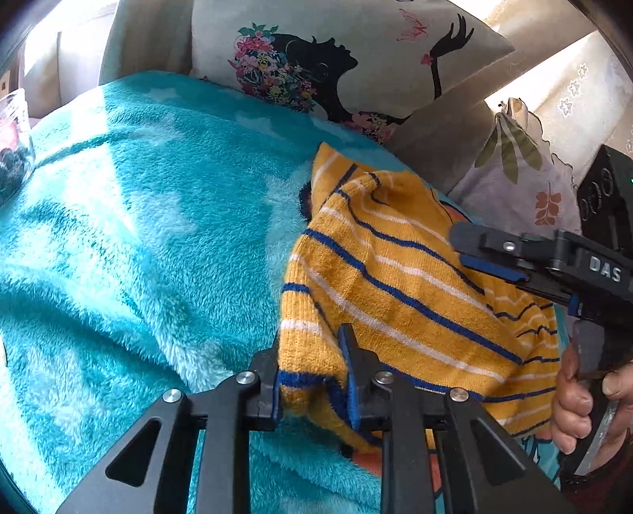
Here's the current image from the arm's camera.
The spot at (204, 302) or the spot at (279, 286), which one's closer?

spot at (204, 302)

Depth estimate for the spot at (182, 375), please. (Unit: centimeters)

8.0

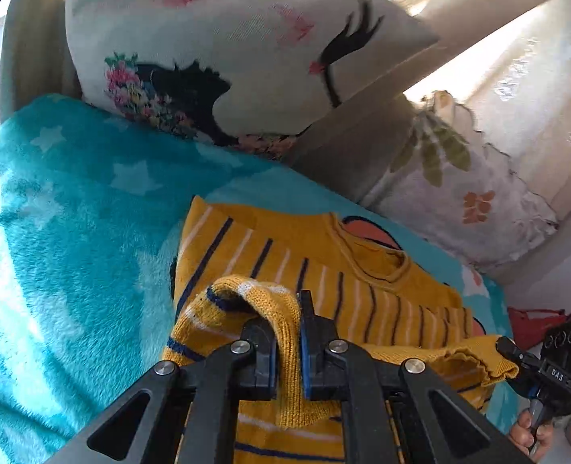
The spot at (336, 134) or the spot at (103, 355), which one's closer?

spot at (103, 355)

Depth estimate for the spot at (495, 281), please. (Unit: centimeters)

51.7

